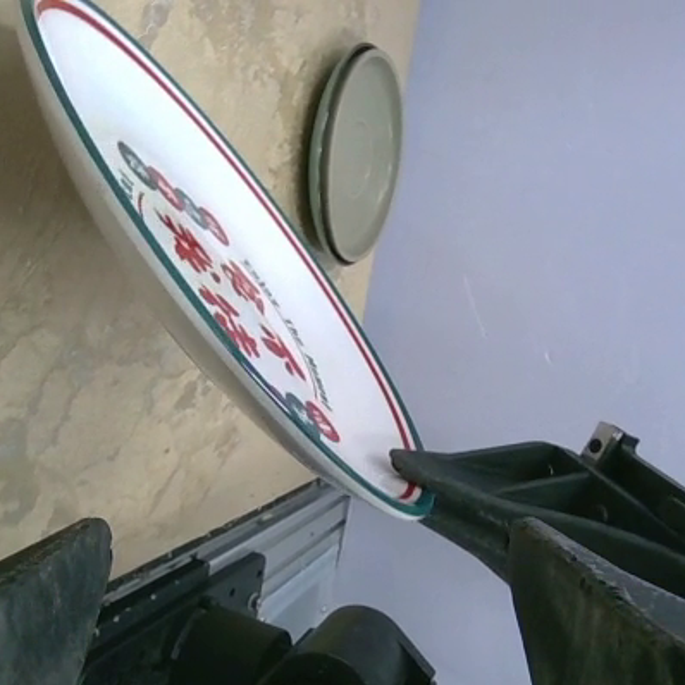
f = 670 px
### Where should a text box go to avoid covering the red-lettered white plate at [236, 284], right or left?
Right.

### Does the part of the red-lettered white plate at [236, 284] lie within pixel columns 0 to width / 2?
Yes.

